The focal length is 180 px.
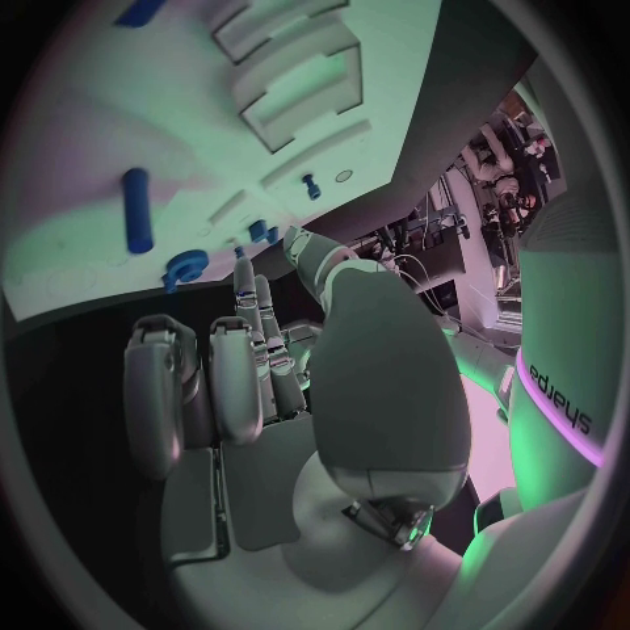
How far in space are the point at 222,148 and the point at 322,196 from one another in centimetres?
14.6

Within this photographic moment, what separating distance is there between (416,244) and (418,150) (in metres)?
1.296

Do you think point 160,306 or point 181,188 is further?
point 160,306

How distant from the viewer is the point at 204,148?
0.085 m

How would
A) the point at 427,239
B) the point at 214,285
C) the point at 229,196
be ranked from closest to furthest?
the point at 229,196
the point at 214,285
the point at 427,239

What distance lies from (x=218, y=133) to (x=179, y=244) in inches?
5.09

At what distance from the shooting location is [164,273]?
0.653 ft

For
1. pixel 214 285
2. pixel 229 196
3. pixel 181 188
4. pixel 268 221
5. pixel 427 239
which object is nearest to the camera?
pixel 181 188

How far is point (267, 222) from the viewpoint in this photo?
0.709 feet

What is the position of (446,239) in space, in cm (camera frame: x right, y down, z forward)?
(112.7, -49.0, 114.4)

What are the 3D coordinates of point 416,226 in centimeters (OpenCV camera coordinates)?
(80.9, -53.1, 113.1)

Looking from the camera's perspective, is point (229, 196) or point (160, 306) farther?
point (160, 306)

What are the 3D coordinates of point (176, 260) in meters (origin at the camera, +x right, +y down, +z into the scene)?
(-0.169, -0.054, 0.183)

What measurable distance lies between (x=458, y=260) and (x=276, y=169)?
1.617 metres

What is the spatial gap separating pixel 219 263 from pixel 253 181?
0.179m

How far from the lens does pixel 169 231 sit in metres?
0.137

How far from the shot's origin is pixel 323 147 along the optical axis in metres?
0.128

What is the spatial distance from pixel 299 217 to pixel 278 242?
0.316ft

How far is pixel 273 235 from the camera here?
0.791ft

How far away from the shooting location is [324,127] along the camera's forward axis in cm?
11.2

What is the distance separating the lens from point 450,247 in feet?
3.730

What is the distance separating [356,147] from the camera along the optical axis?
0.454ft

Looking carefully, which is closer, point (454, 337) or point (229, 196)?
point (229, 196)
